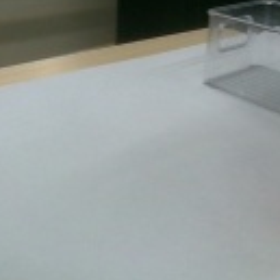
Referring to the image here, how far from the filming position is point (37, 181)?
1.010ft

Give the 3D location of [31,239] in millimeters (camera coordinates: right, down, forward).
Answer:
(-60, 55, 258)

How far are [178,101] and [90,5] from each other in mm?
1517

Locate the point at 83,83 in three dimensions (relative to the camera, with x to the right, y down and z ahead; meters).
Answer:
(-0.056, -0.055, 0.457)

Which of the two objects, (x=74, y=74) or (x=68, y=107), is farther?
(x=74, y=74)

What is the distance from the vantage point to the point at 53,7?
5.691 ft

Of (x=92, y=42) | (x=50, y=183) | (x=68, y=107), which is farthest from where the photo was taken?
(x=92, y=42)

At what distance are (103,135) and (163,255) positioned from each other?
0.452 feet

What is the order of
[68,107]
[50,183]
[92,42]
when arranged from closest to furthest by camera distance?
[50,183] → [68,107] → [92,42]

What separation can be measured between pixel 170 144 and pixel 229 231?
0.102 meters

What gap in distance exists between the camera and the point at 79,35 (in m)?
1.876

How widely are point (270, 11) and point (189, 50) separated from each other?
0.344ft

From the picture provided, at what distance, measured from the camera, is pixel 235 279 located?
24.5 centimetres

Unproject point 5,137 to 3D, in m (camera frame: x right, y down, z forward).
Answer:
(-0.103, -0.002, 0.354)

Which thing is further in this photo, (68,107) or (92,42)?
(92,42)

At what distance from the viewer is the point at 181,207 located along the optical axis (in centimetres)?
29.4

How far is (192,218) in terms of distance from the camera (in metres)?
0.286

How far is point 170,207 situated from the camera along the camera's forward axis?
0.293m

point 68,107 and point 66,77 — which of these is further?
point 66,77

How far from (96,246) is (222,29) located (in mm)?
261

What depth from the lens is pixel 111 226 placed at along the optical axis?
27.3 cm

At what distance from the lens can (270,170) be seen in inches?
13.34

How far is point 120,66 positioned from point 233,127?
16.3 centimetres
